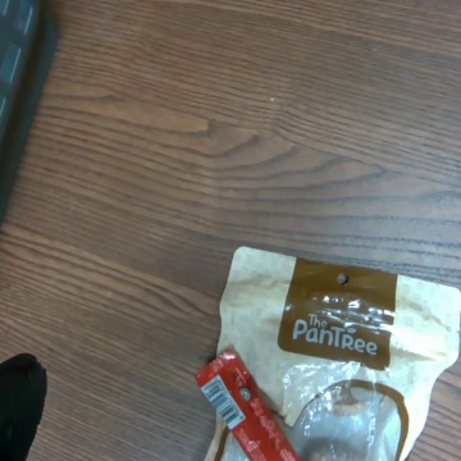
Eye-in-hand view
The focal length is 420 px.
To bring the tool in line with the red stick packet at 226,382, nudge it left.
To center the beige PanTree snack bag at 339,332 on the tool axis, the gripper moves 5.5 centimetres right and 10.9 centimetres down.
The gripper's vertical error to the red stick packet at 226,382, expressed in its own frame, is 14.1 centimetres down.
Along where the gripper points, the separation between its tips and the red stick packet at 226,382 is 13.5 centimetres.
